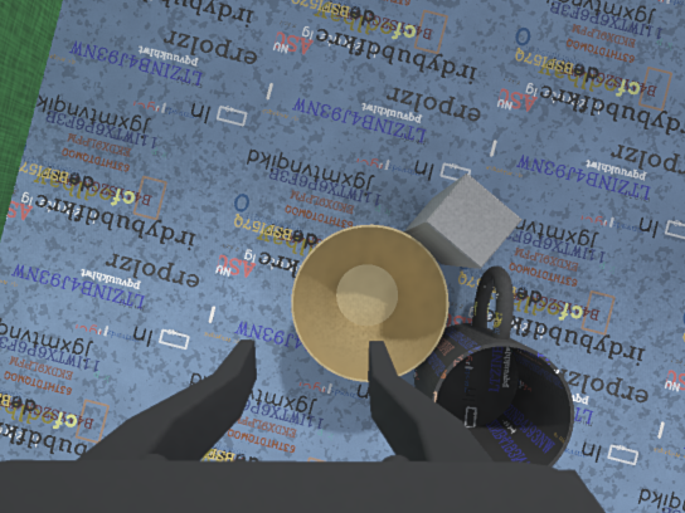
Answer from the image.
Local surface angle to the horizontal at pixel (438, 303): 74 deg
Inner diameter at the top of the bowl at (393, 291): 0.091m
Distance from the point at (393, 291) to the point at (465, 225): 0.097m
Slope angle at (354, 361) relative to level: 66 deg
